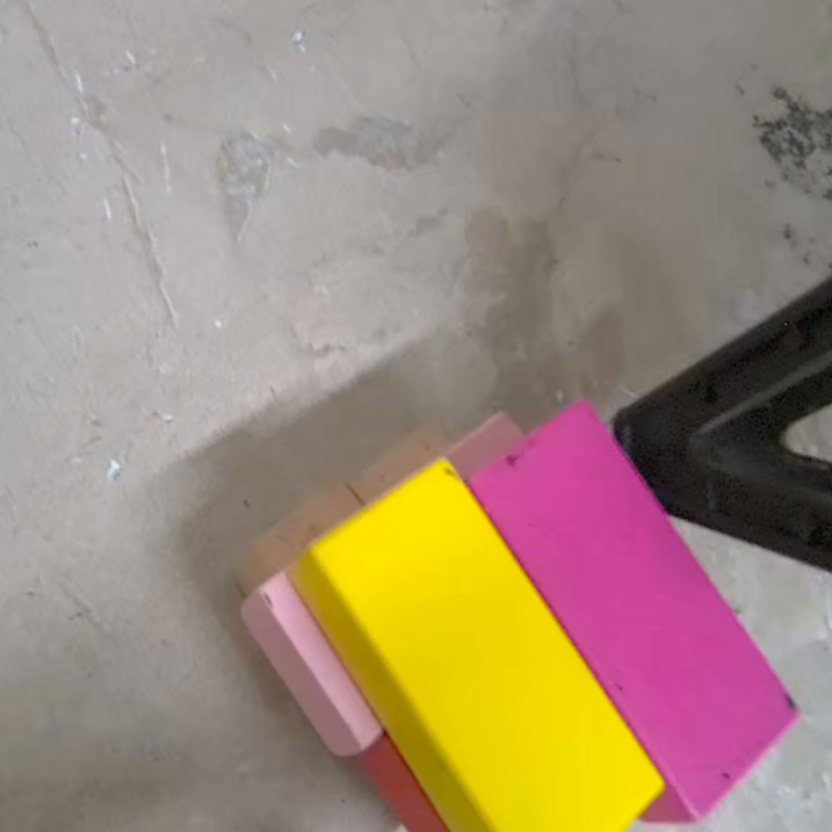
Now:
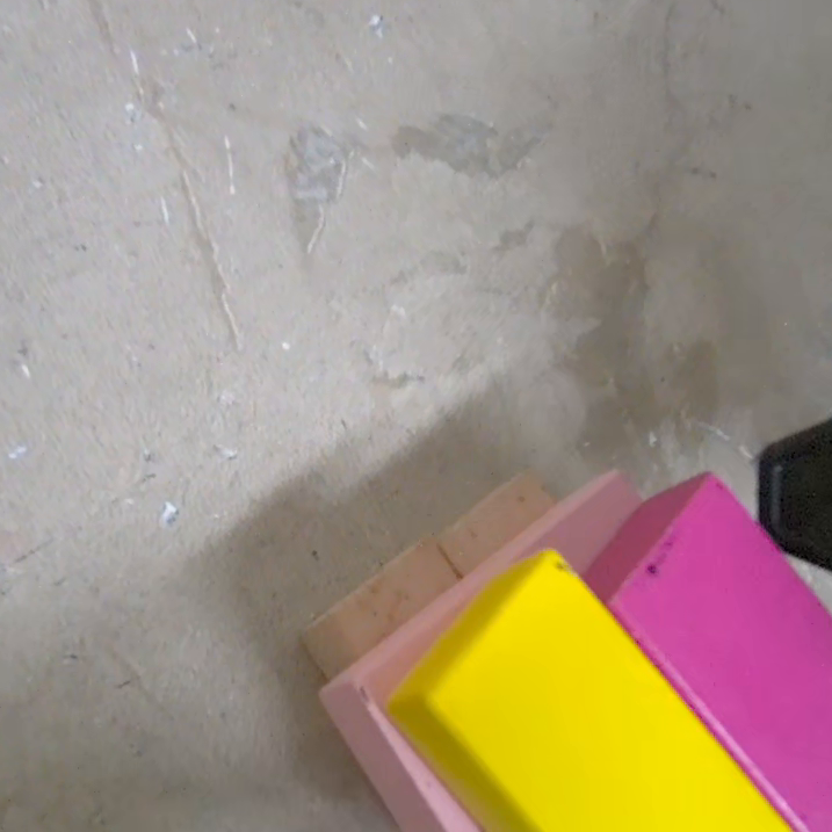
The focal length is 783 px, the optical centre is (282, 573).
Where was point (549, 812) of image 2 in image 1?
[419, 684]
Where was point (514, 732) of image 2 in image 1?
[388, 618]
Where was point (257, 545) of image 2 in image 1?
[193, 496]
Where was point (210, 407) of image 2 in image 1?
[150, 378]
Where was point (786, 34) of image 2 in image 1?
[689, 30]
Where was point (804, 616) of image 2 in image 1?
[651, 529]
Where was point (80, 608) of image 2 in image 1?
[35, 552]
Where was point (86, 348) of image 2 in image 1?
[38, 330]
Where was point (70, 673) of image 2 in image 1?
[27, 607]
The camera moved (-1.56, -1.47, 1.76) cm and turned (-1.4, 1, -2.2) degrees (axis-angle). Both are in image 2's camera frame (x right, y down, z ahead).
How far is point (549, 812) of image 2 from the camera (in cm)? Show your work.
In image 1: (419, 684)
Lens distortion: small, but non-square pixels can throw off triangulation
Estimated depth ≈ 9.6 cm
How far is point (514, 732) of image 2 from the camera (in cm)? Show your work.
In image 1: (388, 618)
Lens distortion: small, but non-square pixels can throw off triangulation
Estimated depth ≈ 9.7 cm
